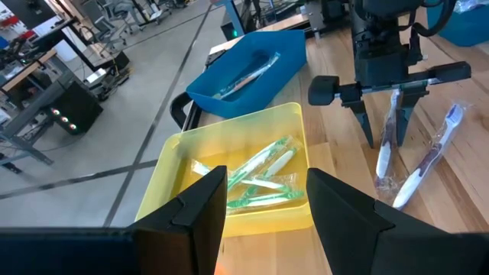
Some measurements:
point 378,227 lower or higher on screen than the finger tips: Lower.
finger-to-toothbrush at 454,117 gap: 14.0 inches.
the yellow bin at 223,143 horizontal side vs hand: Left.
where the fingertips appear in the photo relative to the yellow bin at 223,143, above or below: Below.
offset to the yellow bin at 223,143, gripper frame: Left 2.1 inches; down 4.4 inches; forward 13.4 inches.
